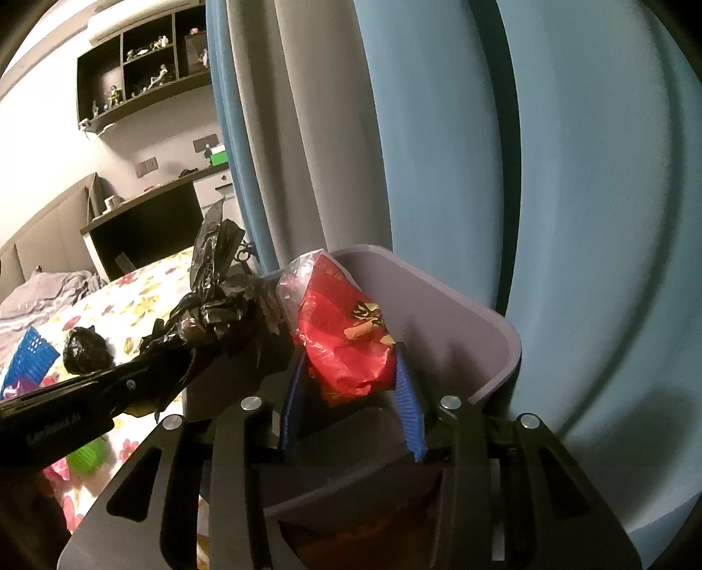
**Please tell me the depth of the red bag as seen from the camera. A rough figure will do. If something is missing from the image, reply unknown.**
About 11 cm

